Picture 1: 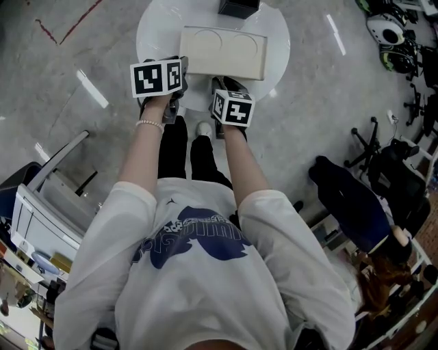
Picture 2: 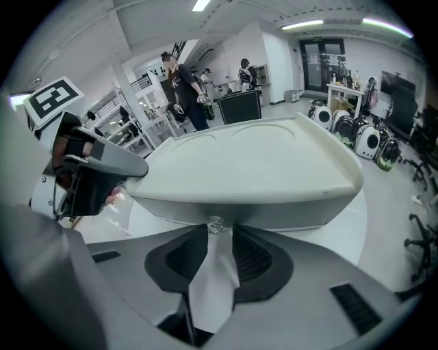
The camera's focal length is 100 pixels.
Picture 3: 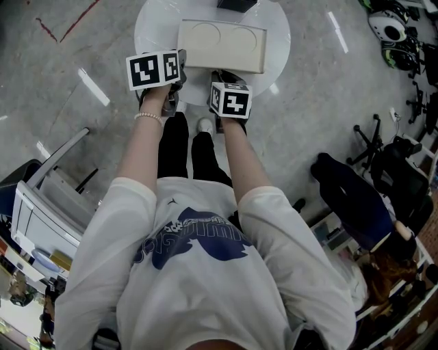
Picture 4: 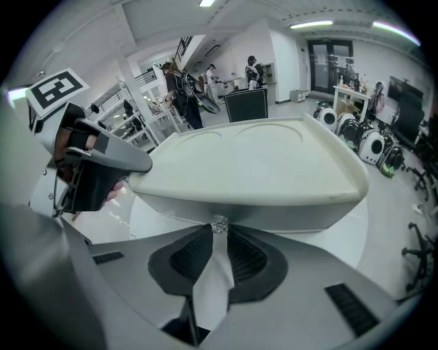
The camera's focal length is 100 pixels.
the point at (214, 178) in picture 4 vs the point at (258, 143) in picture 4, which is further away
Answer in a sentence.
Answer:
Of the two, the point at (214, 178) in picture 4 and the point at (258, 143) in picture 4, the farther is the point at (258, 143) in picture 4.
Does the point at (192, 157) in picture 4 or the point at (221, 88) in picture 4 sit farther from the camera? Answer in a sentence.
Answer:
Ranking the point at (192, 157) in picture 4 and the point at (221, 88) in picture 4 by depth, the farther comes out as the point at (221, 88) in picture 4.
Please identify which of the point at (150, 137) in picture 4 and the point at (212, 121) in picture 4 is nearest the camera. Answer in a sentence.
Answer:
Weighing the point at (150, 137) in picture 4 against the point at (212, 121) in picture 4 for camera distance, the nearer is the point at (150, 137) in picture 4.
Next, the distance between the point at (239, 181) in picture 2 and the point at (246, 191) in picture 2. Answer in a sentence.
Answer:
The point at (246, 191) in picture 2 lies at a distance from the point at (239, 181) in picture 2 of about 0.4 inches.
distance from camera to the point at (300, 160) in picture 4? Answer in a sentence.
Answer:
The depth at the point at (300, 160) in picture 4 is 3.0 inches.
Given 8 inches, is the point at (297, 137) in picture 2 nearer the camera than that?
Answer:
Yes.
